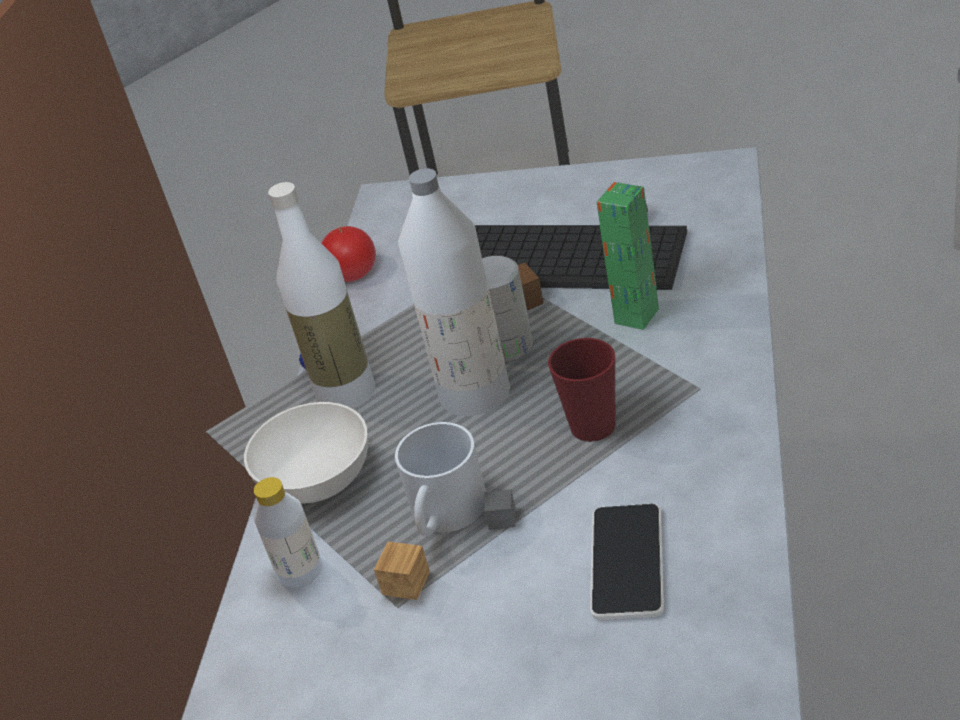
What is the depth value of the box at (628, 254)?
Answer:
About 1.63 m.
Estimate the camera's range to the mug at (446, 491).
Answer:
About 1.44 m.
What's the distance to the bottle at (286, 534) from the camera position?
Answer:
About 1.41 m.
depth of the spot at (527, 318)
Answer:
About 1.68 m.
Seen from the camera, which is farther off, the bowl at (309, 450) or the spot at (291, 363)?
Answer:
The spot at (291, 363).
